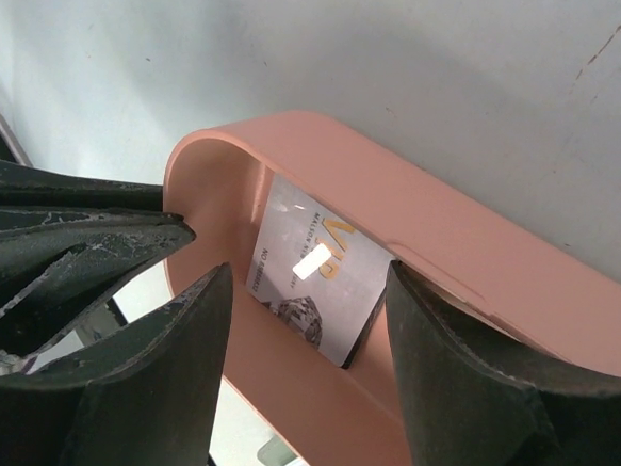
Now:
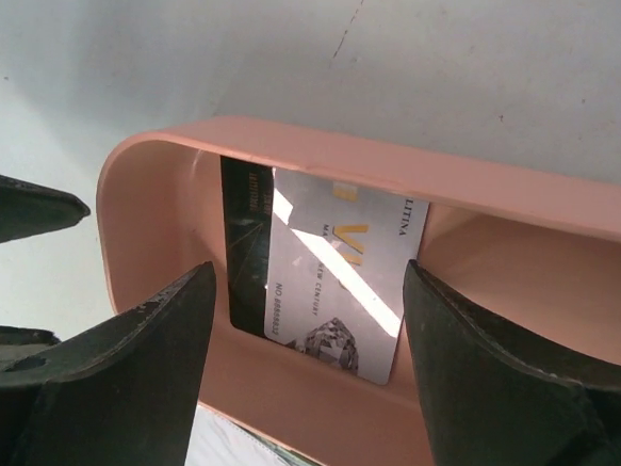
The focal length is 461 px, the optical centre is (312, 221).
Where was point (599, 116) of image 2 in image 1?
out of view
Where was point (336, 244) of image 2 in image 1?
moved
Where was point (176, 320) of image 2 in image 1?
on the gripper
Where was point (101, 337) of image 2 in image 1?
on the gripper
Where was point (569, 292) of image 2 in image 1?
out of view
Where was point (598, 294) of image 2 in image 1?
out of view
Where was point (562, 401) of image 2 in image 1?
on the gripper
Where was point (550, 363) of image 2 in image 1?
on the gripper
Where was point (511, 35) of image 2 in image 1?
out of view
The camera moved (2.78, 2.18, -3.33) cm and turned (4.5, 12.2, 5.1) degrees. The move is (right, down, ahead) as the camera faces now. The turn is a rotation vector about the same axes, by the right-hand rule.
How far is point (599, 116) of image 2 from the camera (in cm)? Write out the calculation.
In image 1: out of view, so can't triangulate
Estimated depth ≈ 11.7 cm
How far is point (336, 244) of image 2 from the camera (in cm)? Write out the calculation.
In image 1: it moved, so can't triangulate
Estimated depth ≈ 16.3 cm
